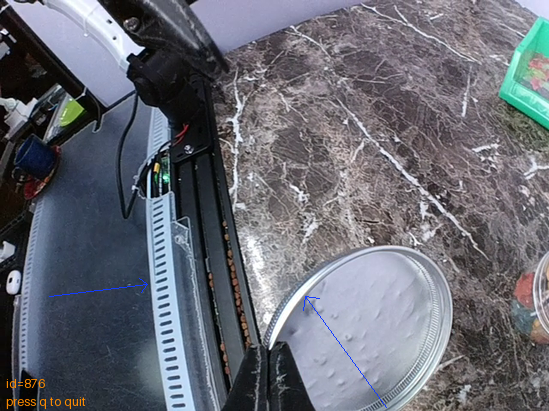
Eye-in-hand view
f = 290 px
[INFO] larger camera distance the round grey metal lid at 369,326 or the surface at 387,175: The surface at 387,175.
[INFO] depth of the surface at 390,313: 4.2 inches.
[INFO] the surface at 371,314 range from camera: 4.1 inches.
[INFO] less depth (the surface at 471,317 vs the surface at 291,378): The surface at 291,378.
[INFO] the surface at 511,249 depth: 8.8 inches.
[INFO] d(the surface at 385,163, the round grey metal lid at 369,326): 9.9 inches.
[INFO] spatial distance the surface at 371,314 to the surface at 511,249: 9.4 inches.
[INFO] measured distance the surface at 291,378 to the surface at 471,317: 9.4 inches.
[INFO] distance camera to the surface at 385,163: 12.4 inches.
